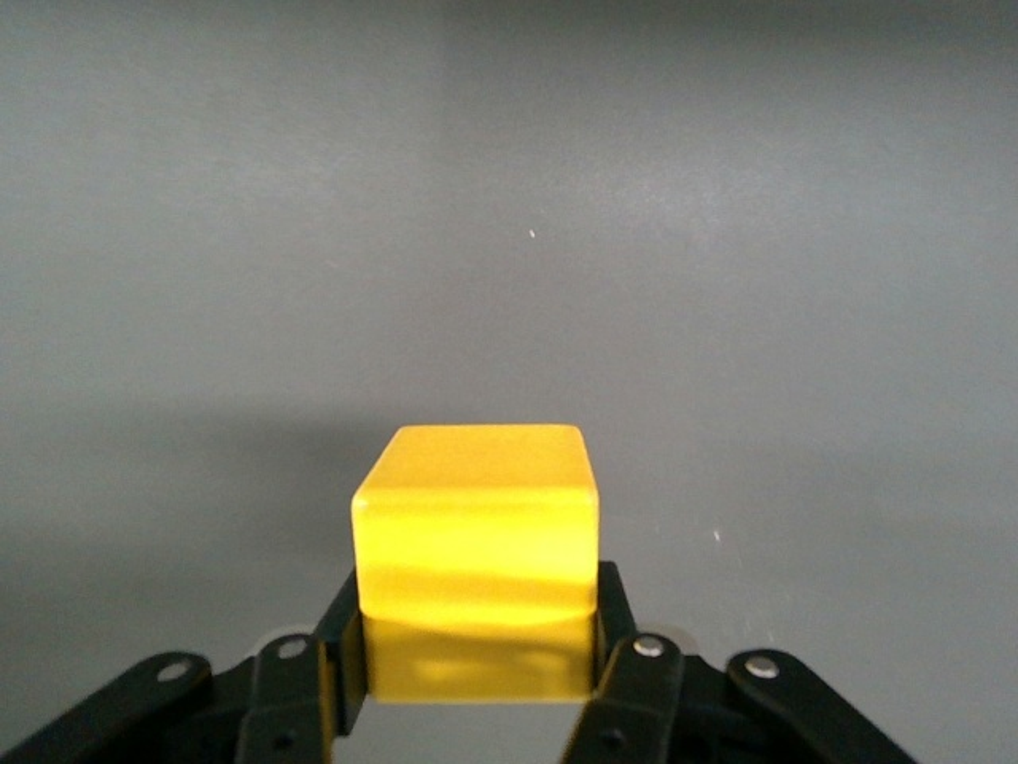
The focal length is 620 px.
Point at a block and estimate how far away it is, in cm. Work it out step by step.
Pixel: (474, 516)
Endpoints: (357, 563), (597, 563)
Size in pixels = 597 - 357 = 240 px
True size ≈ 4.9 cm
Distance from the camera = focal length · true size / size in pixels = 620 · 4.9 / 240 = 12.7 cm
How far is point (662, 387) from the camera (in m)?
0.40
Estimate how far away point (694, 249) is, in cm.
38.7
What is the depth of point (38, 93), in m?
0.38
